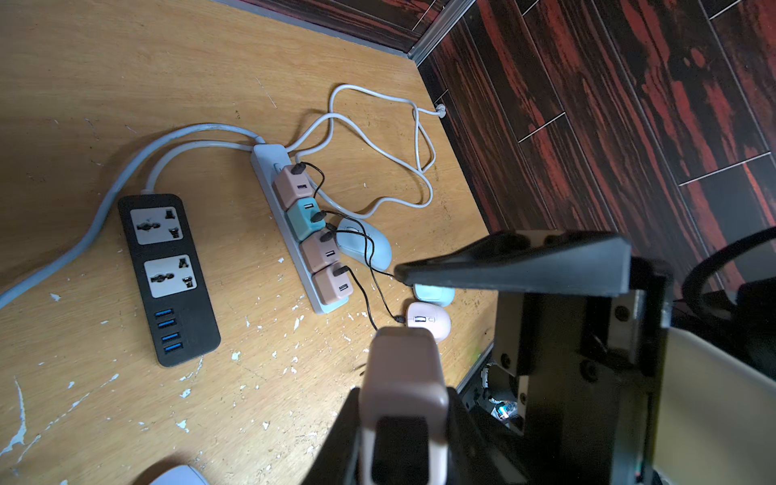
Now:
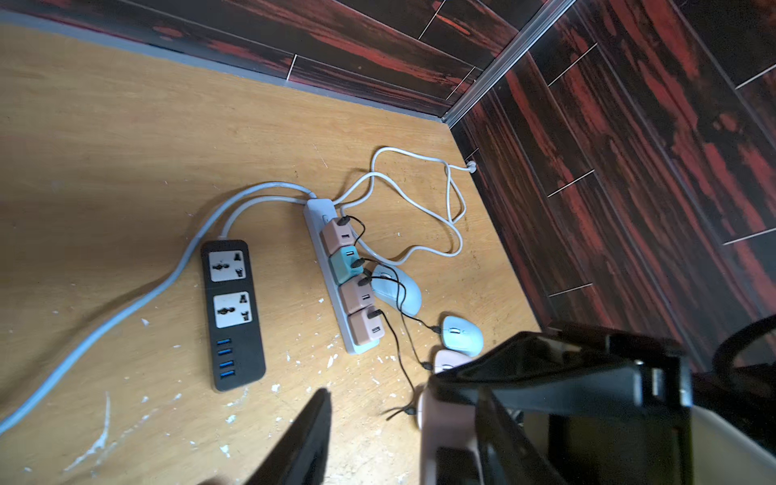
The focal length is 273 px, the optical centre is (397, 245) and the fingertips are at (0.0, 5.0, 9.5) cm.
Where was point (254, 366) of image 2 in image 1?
[205, 336]
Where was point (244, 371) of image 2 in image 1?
[194, 342]
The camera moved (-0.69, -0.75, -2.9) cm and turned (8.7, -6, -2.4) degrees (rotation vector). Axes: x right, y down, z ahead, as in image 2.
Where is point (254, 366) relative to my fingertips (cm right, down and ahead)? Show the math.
In image 1: (205, 336)
Lens distortion: small
Corrected for the turn = (205, 336) rotated by (-8.7, 6, 2.4) degrees = (231, 369)
Shift in x = 231 - 254 = -23 px
Pixels from centre = 231 - 397 = -166 px
Depth = (focal length * move right - pixels from centre * move ahead) / shift = (273 * (-0.69) - (-166) * (-2.9)) / (-23) = (-188.37 - 481.4) / (-23) = -669.77 / (-23) = 29.1 cm
Right of the camera: about -15.4 cm
Down from the camera: about 12.1 cm
From the fingertips = (right, down, depth) - fingertips = (-15.4, 12.1, 29.1) - (0.0, 5.0, 9.5) = (-15.4, 7.1, 19.6) cm
Would closing now pinch that exact spot? no
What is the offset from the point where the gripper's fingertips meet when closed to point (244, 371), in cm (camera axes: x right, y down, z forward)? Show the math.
In image 1: (194, 342)
Lens distortion: small
Corrected for the turn = (194, 342) rotated by (-8.7, 6, 2.4) degrees = (220, 374)
Shift in x = 220 - 244 = -24 px
Pixels from centre = 220 - 397 = -177 px
Depth = (focal length * move right - pixels from centre * move ahead) / shift = (273 * (-0.69) - (-177) * (-2.9)) / (-24) = (-188.37 - 513.3) / (-24) = -701.67 / (-24) = 29.2 cm
Right of the camera: about -16.4 cm
Down from the camera: about 12.7 cm
From the fingertips = (right, down, depth) - fingertips = (-16.4, 12.7, 29.2) - (0.0, 5.0, 9.5) = (-16.4, 7.7, 19.7) cm
Would closing now pinch that exact spot? no
